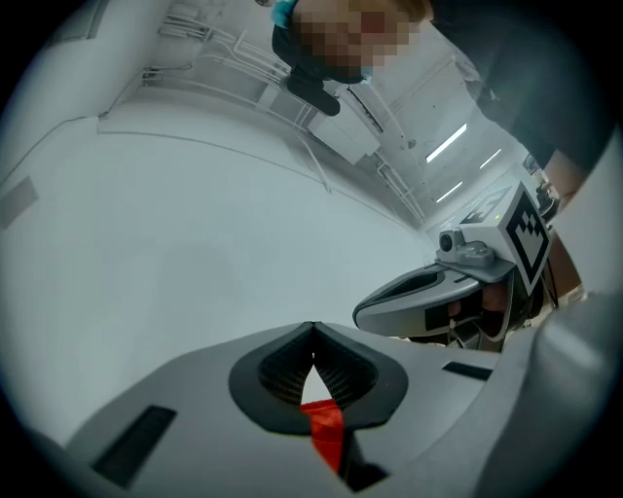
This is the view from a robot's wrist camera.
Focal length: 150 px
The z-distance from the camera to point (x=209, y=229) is 44 centimetres.
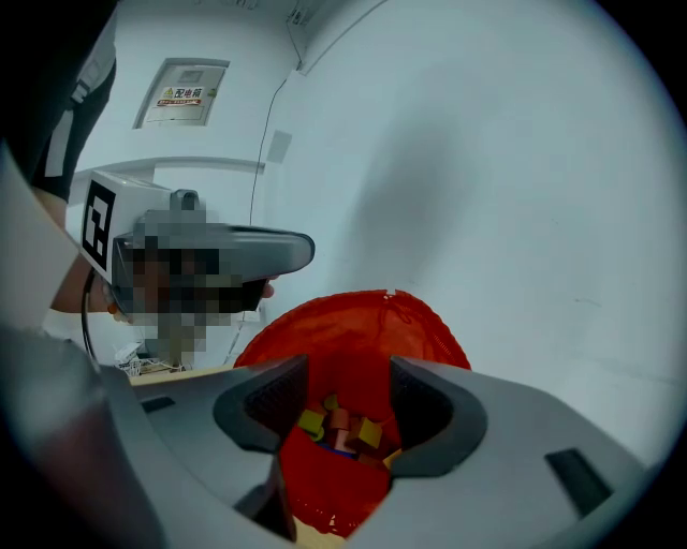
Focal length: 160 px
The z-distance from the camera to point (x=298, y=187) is 66 centimetres.
